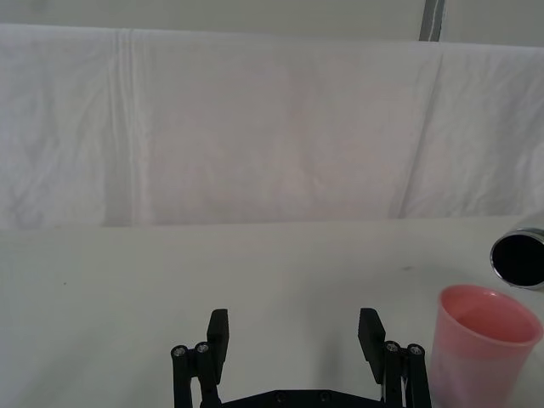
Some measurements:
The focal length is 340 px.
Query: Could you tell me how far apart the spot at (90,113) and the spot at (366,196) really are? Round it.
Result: Approx. 50 centimeters
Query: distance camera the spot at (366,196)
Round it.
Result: Approx. 65 centimeters
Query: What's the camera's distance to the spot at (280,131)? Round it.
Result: Approx. 57 centimeters
